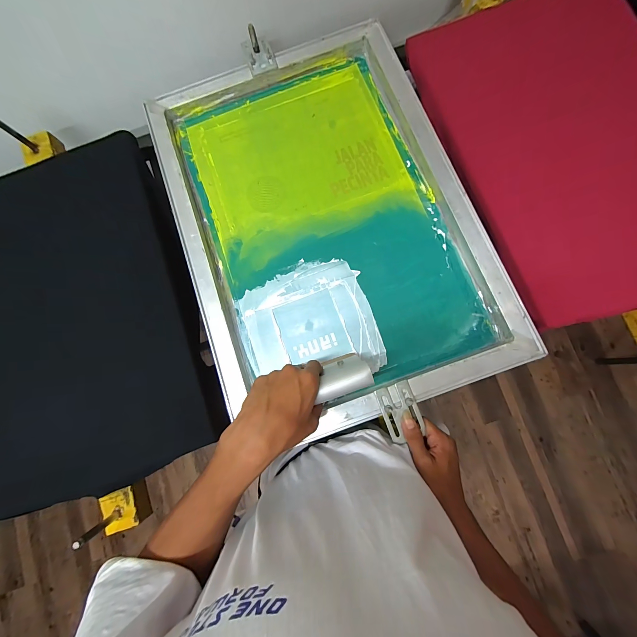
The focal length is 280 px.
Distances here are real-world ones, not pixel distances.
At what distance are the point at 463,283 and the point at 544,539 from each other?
144.6 centimetres

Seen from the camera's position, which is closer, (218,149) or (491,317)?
(491,317)

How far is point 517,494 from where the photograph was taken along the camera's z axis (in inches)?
47.49

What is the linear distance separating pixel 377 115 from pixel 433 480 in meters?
0.60

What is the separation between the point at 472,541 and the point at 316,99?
72.8 cm

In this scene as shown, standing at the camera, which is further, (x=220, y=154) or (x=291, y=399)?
(x=220, y=154)

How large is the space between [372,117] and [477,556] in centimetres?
67.8

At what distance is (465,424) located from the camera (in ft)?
4.13

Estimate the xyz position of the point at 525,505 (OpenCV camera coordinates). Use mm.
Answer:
(896, 808, 1202)

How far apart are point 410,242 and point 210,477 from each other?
16.95 inches

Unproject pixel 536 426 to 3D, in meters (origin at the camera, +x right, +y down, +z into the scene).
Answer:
(0.965, 0.478, 1.228)

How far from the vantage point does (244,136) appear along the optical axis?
0.53 meters

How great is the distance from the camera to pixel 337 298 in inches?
18.03

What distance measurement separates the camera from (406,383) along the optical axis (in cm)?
40.7

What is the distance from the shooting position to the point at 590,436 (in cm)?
120.6

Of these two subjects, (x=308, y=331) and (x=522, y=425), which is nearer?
(x=308, y=331)

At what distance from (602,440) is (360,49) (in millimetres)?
1709

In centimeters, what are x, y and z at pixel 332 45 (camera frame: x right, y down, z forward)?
(2.6, -51.1, 52.0)

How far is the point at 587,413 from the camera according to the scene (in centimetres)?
122.8

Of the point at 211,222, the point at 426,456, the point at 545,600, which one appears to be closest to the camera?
the point at 426,456

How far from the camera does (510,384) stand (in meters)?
1.24

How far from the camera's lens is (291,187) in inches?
19.65

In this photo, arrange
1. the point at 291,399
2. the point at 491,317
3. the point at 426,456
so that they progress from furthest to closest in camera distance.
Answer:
the point at 491,317, the point at 426,456, the point at 291,399
